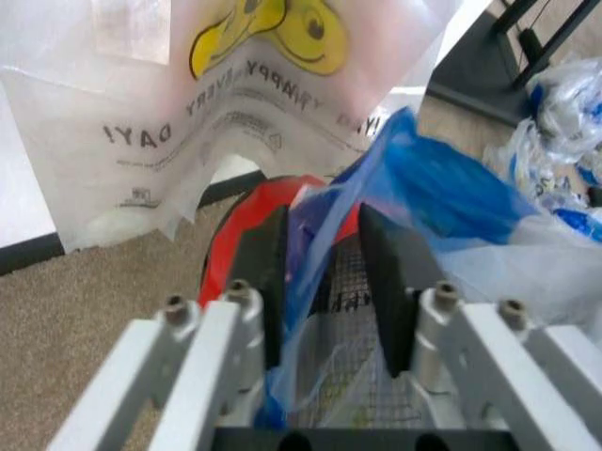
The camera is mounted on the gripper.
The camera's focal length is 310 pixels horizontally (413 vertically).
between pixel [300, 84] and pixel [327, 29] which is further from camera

Pixel [300, 84].

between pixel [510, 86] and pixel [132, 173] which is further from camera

Pixel [510, 86].

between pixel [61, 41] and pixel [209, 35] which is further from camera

Pixel [209, 35].

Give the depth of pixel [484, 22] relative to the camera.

About 49.6in.

